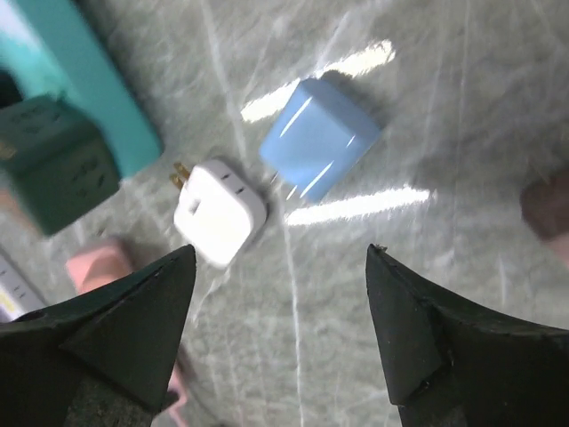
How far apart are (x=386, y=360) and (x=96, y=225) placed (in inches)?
12.58

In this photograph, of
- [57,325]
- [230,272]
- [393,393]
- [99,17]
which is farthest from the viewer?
[230,272]

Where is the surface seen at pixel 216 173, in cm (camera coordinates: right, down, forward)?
(-4.6, -2.3, 21.4)

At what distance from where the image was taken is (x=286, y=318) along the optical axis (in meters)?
0.266

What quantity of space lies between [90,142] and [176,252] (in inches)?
4.43

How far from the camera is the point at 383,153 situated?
172 mm

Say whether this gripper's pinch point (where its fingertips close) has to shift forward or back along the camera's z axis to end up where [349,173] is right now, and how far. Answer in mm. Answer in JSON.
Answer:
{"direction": "forward", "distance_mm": 36}

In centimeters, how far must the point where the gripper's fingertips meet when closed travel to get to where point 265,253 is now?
9.7

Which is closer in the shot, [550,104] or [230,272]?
[550,104]

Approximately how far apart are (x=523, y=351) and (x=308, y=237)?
0.174 meters

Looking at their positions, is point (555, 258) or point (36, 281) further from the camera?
point (36, 281)

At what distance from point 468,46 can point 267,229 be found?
15.1 cm

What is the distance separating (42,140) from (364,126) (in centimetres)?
16.7

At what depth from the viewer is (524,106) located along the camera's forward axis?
0.447ft

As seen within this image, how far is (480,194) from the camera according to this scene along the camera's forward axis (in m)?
0.159

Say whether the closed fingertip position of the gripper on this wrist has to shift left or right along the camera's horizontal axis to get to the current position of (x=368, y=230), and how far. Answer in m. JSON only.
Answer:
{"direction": "right", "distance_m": 0.049}

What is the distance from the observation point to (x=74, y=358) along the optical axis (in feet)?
0.225

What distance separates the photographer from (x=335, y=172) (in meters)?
0.156

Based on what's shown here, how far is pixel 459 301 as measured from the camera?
0.288 ft

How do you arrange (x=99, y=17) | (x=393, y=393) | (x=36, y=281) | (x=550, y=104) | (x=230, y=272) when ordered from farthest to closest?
(x=36, y=281) > (x=230, y=272) > (x=99, y=17) > (x=550, y=104) > (x=393, y=393)

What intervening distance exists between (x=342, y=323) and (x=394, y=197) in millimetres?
105

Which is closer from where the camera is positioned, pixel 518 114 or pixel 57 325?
pixel 57 325

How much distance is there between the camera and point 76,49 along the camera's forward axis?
20.0 centimetres

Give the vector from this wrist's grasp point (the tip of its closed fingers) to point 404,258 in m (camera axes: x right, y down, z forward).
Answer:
(0.068, 0.007, 0.044)

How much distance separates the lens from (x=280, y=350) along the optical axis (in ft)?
0.947

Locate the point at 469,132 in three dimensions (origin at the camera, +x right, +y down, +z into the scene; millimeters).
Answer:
(77, -34, 150)

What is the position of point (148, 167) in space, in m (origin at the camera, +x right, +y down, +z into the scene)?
(-0.107, -0.033, 0.263)
